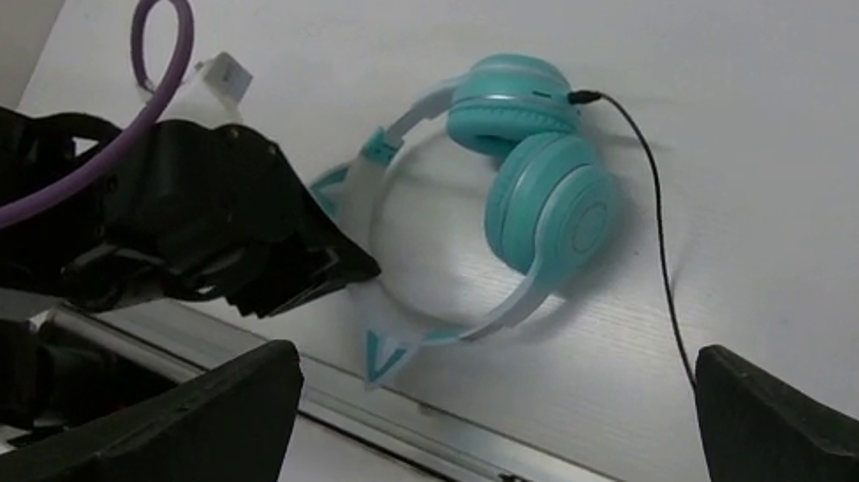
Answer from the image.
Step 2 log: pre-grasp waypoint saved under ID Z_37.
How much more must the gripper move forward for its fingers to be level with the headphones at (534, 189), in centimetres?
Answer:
20.7 cm.
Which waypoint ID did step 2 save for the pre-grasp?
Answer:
Step 2 saved the pre-grasp waypoint as Z_37.
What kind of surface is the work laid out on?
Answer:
It's a white, flat tabletop with a faint grain.
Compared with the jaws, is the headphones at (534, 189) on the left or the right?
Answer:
Right.
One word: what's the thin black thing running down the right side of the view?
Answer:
Cable
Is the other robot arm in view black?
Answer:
Yes, it's black.
